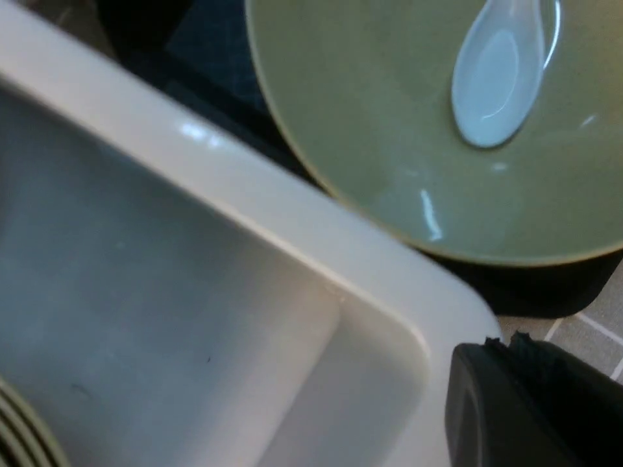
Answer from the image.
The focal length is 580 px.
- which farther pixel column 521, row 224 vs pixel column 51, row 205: pixel column 51, row 205
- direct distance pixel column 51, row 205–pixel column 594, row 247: 271 mm
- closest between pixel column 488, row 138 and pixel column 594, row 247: pixel column 594, row 247
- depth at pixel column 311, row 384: 311 mm
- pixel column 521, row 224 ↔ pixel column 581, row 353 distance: 102 mm
